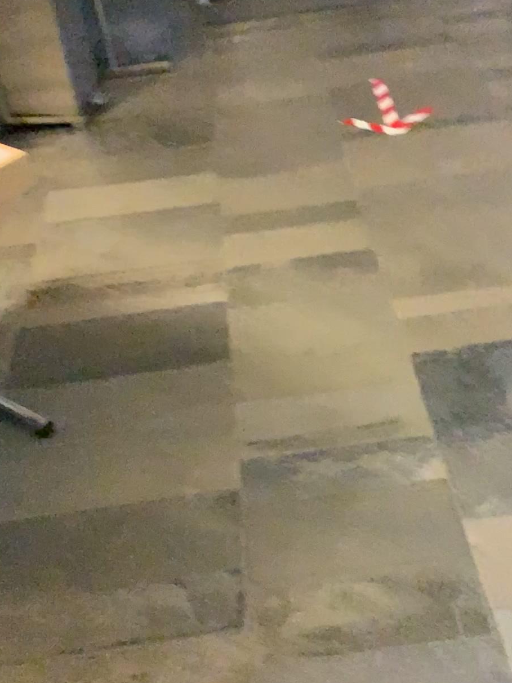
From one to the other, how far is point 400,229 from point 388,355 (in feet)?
2.02

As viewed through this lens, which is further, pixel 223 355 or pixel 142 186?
pixel 142 186

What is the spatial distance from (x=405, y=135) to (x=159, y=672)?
2.26 metres

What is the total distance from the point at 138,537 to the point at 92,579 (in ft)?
0.44

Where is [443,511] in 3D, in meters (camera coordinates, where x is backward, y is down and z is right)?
(-1.86, 0.36, 0.39)

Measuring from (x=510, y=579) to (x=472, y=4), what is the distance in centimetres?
349

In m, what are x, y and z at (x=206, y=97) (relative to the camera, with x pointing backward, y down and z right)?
(-3.80, -1.01, -0.20)

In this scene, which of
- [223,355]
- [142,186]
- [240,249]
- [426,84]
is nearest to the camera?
[223,355]

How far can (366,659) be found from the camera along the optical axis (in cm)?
161

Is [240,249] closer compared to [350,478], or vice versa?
[350,478]

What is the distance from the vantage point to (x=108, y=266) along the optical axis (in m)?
2.81

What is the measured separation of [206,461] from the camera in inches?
81.7

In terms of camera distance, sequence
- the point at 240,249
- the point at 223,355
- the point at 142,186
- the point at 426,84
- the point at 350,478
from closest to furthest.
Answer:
the point at 350,478 < the point at 223,355 < the point at 240,249 < the point at 142,186 < the point at 426,84

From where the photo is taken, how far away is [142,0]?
4.13 meters

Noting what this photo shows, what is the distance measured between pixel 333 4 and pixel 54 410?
338 cm

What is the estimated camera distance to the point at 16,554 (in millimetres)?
1928

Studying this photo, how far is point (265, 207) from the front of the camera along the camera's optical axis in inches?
117

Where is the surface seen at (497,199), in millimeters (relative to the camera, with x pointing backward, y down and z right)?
(-2862, -455, 774)

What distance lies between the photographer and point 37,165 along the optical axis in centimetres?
343

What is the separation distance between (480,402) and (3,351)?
1323mm

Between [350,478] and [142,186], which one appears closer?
[350,478]

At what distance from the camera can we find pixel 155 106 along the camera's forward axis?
379cm

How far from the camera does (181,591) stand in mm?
1786
